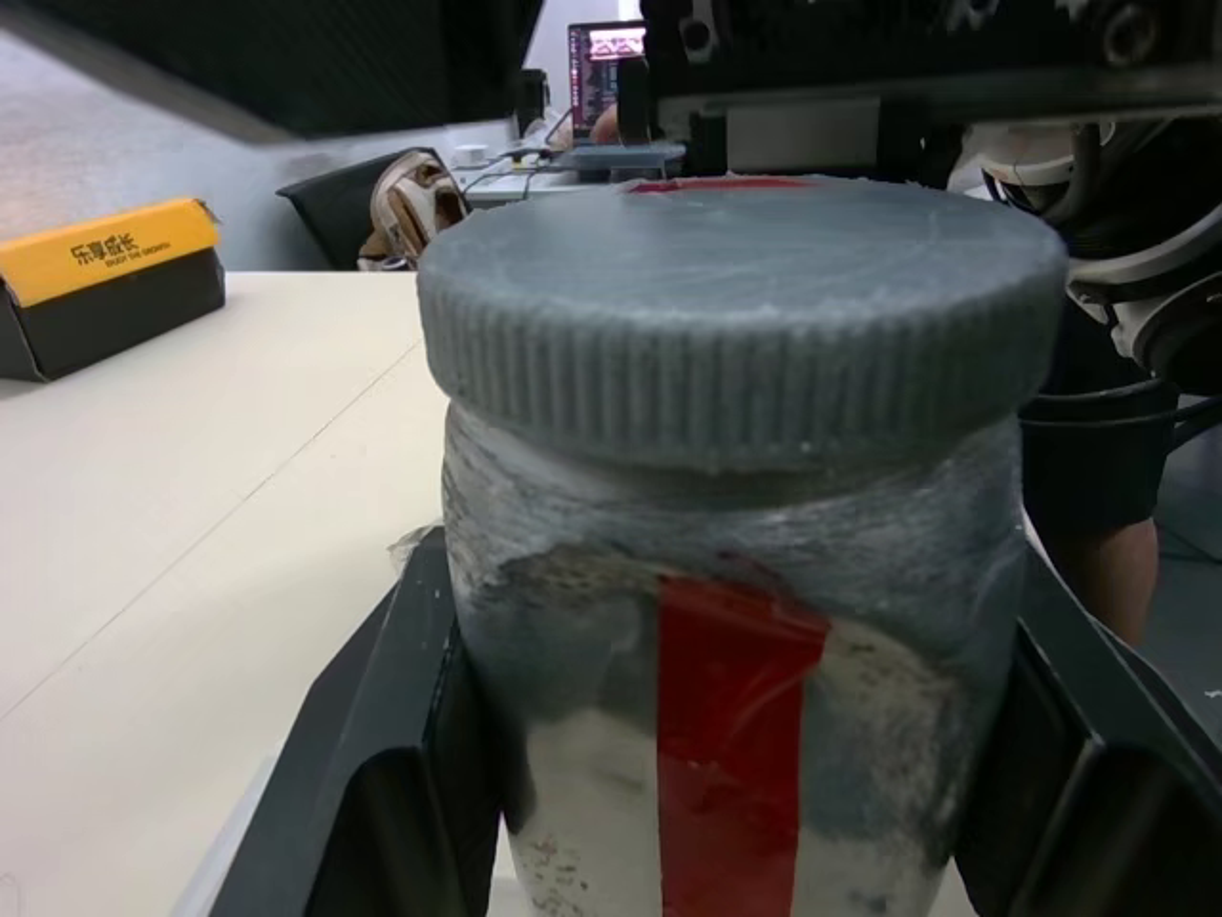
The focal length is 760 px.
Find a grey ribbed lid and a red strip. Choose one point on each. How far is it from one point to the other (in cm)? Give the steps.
Grey ribbed lid: at (757, 354), depth ~ 5.0 cm
Red strip: at (791, 182), depth ~ 8.0 cm
Offset in the image plane ~ 2.4 cm
Depth offset = 8.0 - 5.0 = 3.0 cm
Distance = sqrt(offset in the image plane**2 + depth offset**2) = sqrt(2.4**2 + 3.0**2) = 3.8 cm
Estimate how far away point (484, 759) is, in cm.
7.0
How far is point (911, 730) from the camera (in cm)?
5.9
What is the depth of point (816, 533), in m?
0.054
